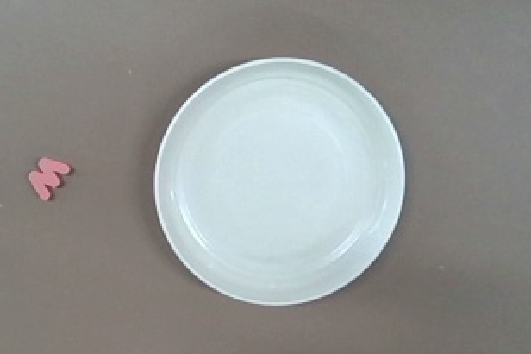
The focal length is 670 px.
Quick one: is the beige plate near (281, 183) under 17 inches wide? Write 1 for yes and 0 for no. 1
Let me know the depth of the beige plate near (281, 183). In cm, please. 54.8 centimeters or so.
